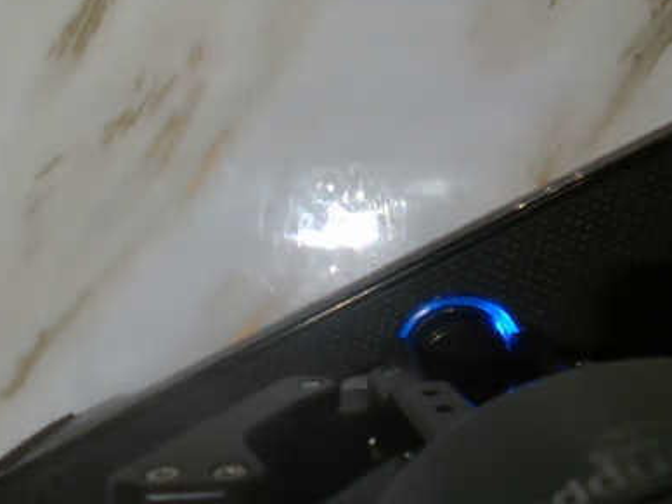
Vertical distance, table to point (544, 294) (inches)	3.0
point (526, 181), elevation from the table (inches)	0.0
